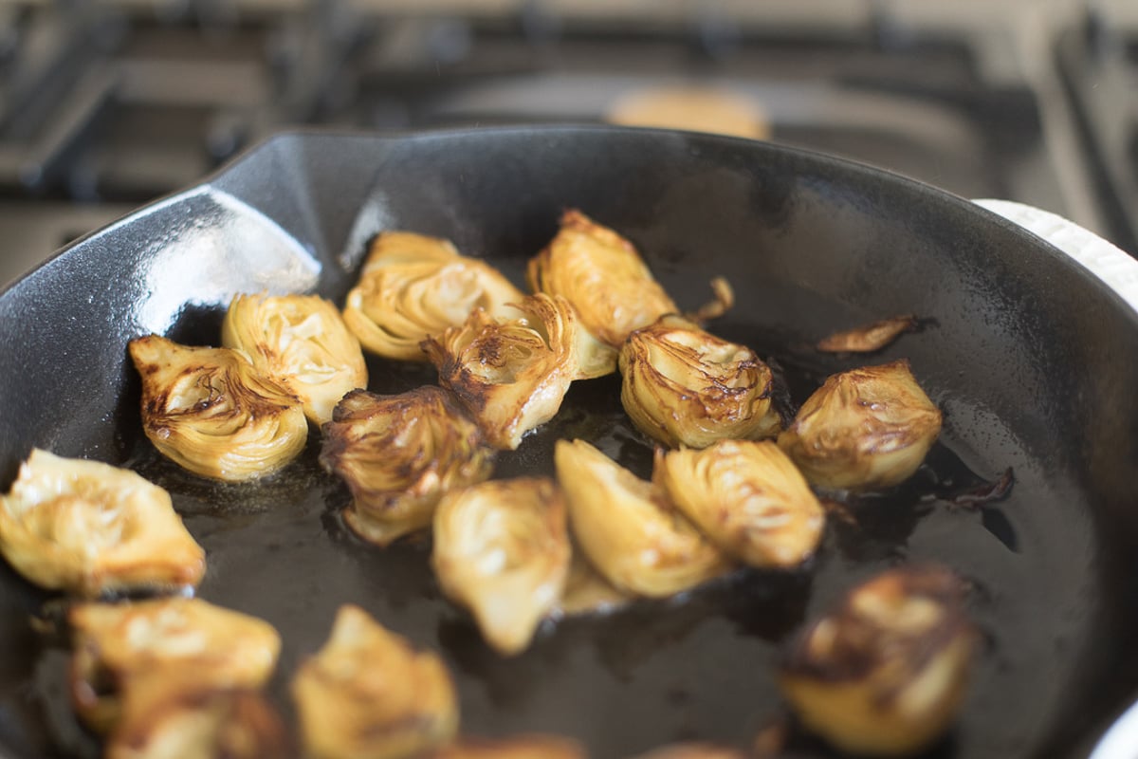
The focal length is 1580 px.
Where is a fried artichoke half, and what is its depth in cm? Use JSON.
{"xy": [161, 650], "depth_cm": 34.4}
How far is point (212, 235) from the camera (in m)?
0.449
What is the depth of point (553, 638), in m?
0.359
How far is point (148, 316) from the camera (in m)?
0.434
